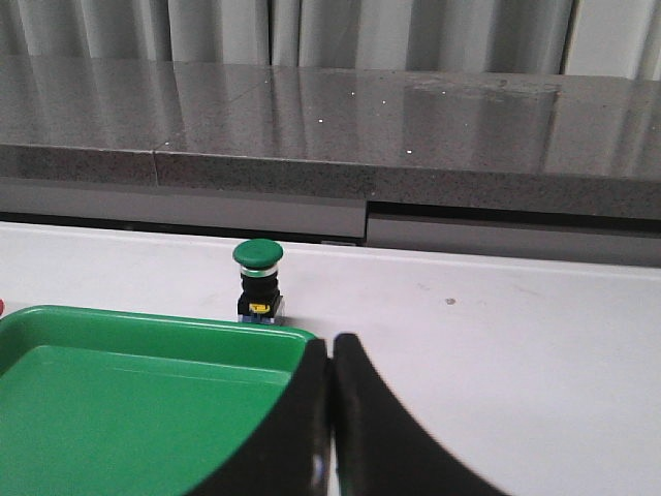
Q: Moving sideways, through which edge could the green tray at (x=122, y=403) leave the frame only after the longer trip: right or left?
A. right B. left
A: A
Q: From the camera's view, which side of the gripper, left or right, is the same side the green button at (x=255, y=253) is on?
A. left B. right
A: A
